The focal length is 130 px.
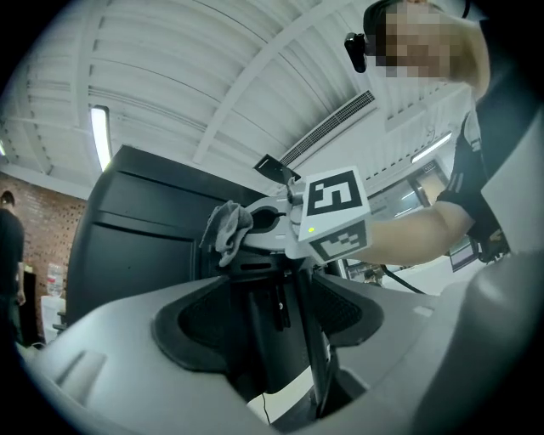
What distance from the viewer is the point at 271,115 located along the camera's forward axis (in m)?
1.277

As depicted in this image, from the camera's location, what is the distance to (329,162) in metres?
1.718

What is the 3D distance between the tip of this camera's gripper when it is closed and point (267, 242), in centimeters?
5.5

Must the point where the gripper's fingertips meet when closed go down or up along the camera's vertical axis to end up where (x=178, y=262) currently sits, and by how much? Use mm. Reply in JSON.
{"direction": "down", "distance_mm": 50}

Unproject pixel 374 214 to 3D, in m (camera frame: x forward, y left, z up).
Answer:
(3.017, -2.883, -0.009)

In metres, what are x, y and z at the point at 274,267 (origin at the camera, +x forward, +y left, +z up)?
(0.302, -0.010, -0.131)

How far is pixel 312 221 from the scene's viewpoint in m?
0.116

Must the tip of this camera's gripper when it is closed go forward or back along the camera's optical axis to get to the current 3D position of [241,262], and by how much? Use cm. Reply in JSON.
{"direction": "forward", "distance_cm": 14.2}

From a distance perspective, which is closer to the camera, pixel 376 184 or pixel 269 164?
pixel 269 164

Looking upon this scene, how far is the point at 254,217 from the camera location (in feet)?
0.672

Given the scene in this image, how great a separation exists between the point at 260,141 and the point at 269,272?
1714mm

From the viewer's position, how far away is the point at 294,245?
0.146 meters

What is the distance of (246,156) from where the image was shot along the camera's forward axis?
5.814 feet

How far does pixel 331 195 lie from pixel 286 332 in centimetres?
38.5

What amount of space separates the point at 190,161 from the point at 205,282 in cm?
199.9

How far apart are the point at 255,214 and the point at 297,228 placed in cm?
7.9

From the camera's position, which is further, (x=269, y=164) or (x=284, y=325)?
(x=269, y=164)

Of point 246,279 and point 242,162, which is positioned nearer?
point 246,279

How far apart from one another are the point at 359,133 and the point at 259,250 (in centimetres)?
190.3

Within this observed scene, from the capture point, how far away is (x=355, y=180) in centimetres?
11.4

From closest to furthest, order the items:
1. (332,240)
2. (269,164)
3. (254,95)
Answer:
(332,240) → (269,164) → (254,95)

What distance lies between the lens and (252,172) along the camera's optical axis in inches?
82.22

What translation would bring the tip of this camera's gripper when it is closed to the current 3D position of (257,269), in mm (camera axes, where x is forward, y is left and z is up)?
(159, 38, -70)

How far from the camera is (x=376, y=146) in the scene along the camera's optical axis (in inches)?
72.60

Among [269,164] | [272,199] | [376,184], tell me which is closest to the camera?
[272,199]

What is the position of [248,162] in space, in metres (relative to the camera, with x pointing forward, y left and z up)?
(1.876, 0.342, 0.792)

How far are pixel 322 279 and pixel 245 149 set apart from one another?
1881 millimetres
